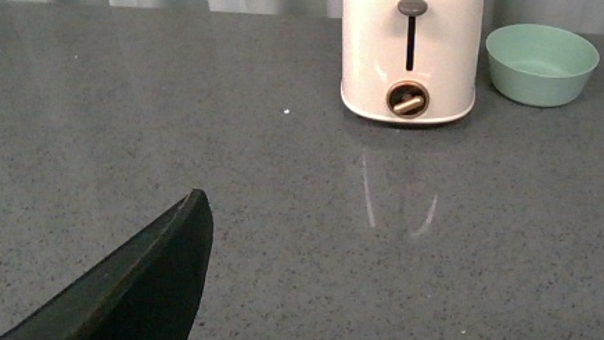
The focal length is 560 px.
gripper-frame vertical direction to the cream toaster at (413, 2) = down
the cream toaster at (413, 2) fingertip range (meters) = 0.364
